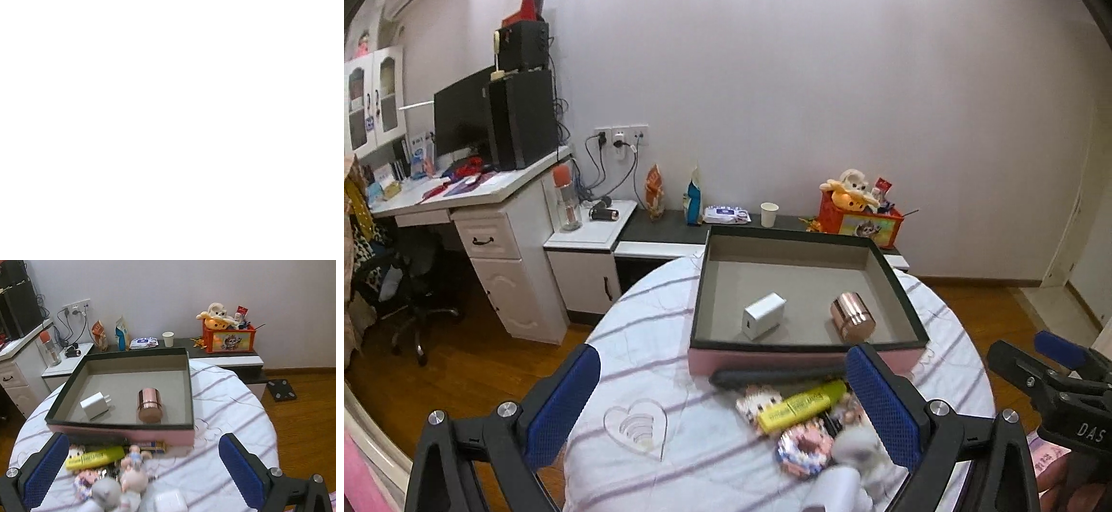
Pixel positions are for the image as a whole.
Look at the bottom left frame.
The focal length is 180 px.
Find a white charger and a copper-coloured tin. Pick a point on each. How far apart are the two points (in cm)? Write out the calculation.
White charger: pixel (96, 406), depth ≈ 36.2 cm
Copper-coloured tin: pixel (150, 405), depth ≈ 31.5 cm
Gap in the image plane ≈ 10.9 cm
Depth gap = 36.2 − 31.5 = 4.7 cm
Total distance = √(gap in the image plane² + depth gap²) = √(10.9² + 4.7²) = 11.9 cm
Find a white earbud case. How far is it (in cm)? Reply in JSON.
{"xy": [171, 504], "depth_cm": 20.3}
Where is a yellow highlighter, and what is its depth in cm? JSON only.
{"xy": [95, 457], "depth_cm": 27.1}
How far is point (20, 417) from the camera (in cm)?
149.9
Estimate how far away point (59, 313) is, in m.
1.225
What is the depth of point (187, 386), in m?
0.396
